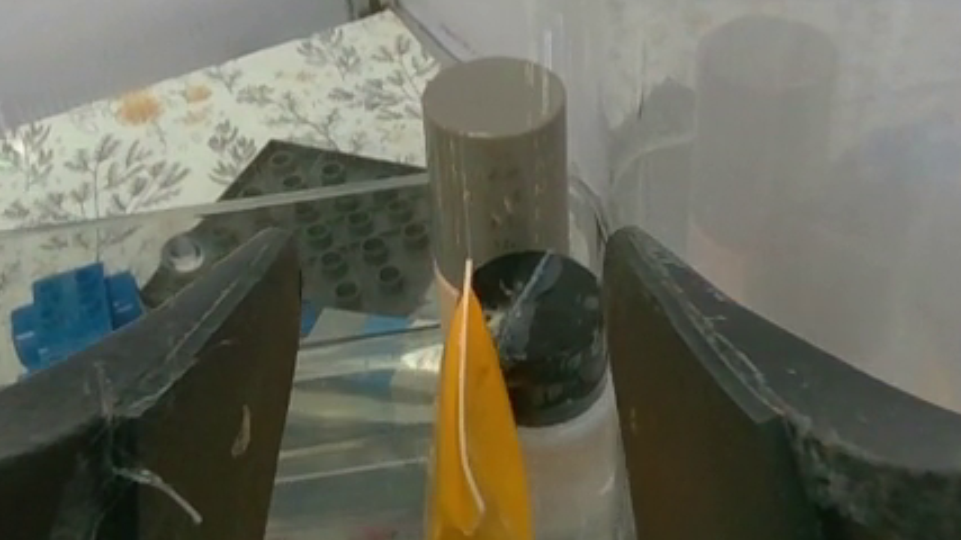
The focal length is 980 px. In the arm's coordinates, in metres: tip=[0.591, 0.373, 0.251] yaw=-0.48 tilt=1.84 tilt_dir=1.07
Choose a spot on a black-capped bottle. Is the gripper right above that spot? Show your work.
Black-capped bottle: pixel (543, 331)
Where the gripper would land: (460, 350)
Gap right in the picture ≈ 0.015 m
Gap up in the picture ≈ 0.019 m
Picture right, in the arm's axes = (cos(yaw), sin(yaw)) = (cos(-0.48), sin(-0.48)) = (0.887, -0.462)
Picture up, in the arm's axes = (-sin(yaw), cos(yaw)) = (0.462, 0.887)
Move = gap right * picture right + gap up * picture up = 0.015 * (0.887, -0.462) + 0.019 * (0.462, 0.887) = (0.022, 0.010) m
New position = tip + move = (0.591, 0.373) + (0.022, 0.010) = (0.613, 0.383) m
Length of the move = sqrt(0.022^2 + 0.010^2) = 0.024 m
Lined up (within 0.02 m)? 0.024 >= 0.02, so no
